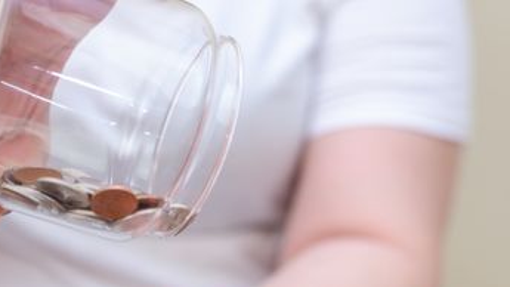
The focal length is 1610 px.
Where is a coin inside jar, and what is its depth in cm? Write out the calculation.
Position in the image: (64, 193)
Opposite edges: (36, 182), (89, 203)
Span in the image = √((89 - 36)² + (203 - 182)²) = 57 px
Real span ≈ 2.2 cm
Depth = focal length × real span / span in the image = 1610 × 2.2 / 57 = 62.1 cm
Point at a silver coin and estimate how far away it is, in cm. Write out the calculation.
Position in the image: (31, 198)
Opposite edges: (3, 190), (64, 210)
Span in the image = √((64 - 3)² + (210 - 190)²) = 64 px
Real span ≈ 2.5 cm
Depth = focal length × real span / span in the image = 1610 × 2.5 / 64 = 62.9 cm
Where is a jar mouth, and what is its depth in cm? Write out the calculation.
Position in the image: (207, 132)
Opposite edges: (176, 234), (232, 39)
Span in the image = √((232 - 176)² + (234 - 39)²) = 203 px
Real span ≈ 8.2 cm
Depth = focal length × real span / span in the image = 1610 × 8.2 / 203 = 65.0 cm
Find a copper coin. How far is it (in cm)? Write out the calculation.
Position in the image: (30, 175)
Opposite edges: (3, 176), (61, 173)
Span in the image = √((61 - 3)² + (176 - 173)²) = 58 px
Real span ≈ 2.2 cm
Depth = focal length × real span / span in the image = 1610 × 2.2 / 58 = 61.1 cm
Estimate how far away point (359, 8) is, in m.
0.913
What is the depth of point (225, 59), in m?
0.656
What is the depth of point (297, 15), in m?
0.916
